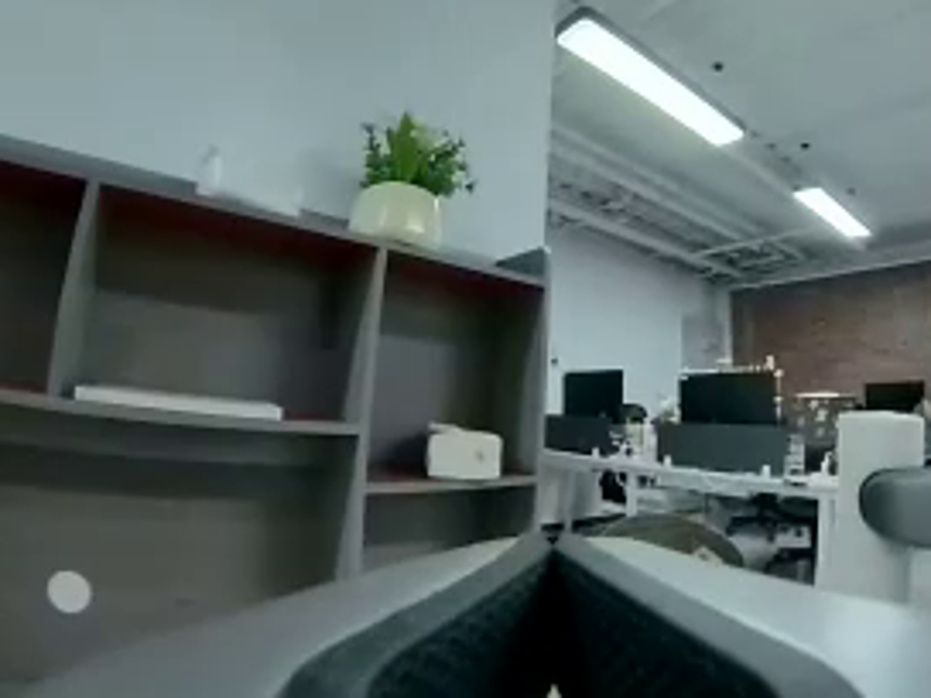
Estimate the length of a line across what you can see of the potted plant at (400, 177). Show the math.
Physical size ≈ 13.6 cm
Opposite edges: (362, 169), (466, 191)
Apparent size = √((466 - 362)² + (191 - 169)²) = 106 px
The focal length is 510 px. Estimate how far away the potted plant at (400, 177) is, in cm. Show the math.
Depth = focal length · physical size / apparent size = 510 · 13.6 / 106 = 65.4 cm
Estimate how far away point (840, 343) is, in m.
4.418
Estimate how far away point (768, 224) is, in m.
4.301
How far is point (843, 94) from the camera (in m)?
2.554
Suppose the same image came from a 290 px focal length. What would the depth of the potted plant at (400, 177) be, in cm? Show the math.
Depth = focal length · physical size / apparent size = 290 · 13.6 / 106 = 37.2 cm
